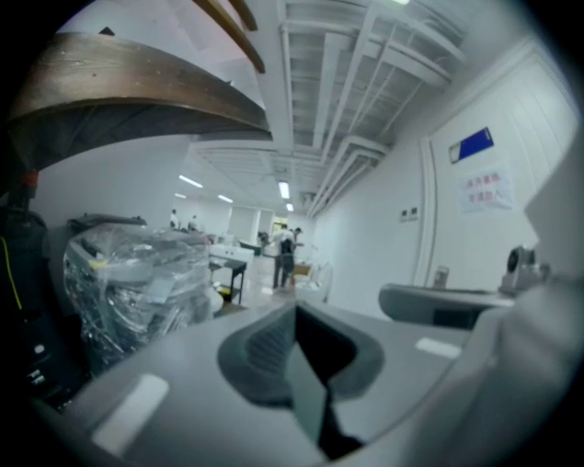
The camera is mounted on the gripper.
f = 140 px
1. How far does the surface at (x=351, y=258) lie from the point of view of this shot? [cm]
189 centimetres.
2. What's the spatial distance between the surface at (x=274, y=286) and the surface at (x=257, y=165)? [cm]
281 centimetres.
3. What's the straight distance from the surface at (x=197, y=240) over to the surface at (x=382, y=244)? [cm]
150 centimetres.
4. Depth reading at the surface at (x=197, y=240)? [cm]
71 centimetres.
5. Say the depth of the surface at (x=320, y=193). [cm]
309 centimetres.
